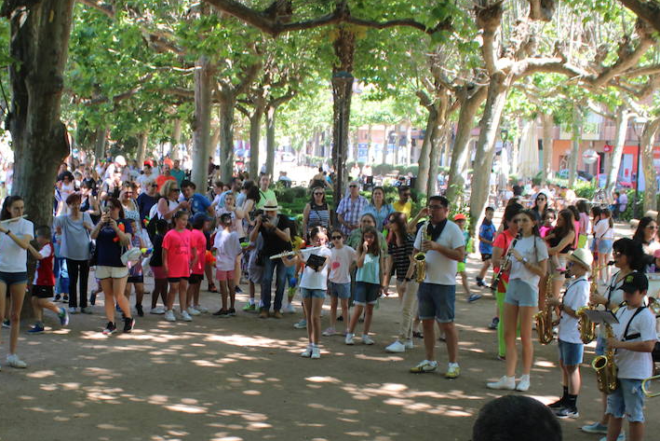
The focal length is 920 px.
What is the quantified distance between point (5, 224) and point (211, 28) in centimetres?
659

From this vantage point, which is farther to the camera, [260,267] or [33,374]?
[260,267]

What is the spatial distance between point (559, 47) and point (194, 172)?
34.2ft

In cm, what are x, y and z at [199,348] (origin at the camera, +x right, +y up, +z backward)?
(-168, -164, -1171)

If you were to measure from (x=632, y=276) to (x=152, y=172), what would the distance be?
64.0ft

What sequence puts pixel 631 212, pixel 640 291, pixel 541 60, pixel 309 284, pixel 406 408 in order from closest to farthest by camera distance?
pixel 640 291 → pixel 406 408 → pixel 309 284 → pixel 541 60 → pixel 631 212

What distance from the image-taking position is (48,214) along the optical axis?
12597 mm

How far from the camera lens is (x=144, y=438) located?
25.8ft

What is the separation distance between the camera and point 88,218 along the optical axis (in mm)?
13297

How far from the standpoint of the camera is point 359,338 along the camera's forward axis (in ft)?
42.1

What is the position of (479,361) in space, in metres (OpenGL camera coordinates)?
(1.89, -1.78, -11.74)

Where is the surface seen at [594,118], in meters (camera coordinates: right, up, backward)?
(21.85, 8.28, -79.79)

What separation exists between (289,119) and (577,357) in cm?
5711

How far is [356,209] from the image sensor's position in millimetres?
16269

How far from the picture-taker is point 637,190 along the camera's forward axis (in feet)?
161

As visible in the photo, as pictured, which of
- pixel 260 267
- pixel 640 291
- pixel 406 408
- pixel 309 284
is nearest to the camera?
pixel 640 291

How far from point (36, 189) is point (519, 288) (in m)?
6.52

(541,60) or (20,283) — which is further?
(541,60)

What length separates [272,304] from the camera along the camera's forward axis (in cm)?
1469

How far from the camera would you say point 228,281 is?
14.2m

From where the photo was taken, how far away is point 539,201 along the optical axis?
16248mm

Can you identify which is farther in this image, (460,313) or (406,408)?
(460,313)

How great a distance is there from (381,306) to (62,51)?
6.92 m
